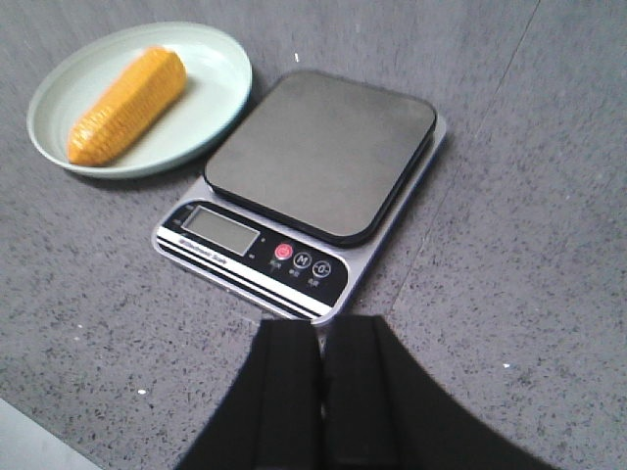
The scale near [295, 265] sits 0.32m from the camera.
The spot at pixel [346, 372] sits 0.09m from the camera.
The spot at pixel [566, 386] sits 0.28m from the camera.
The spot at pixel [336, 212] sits 0.33m from the camera.
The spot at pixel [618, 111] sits 0.40m from the camera.
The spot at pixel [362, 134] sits 0.37m from the camera.
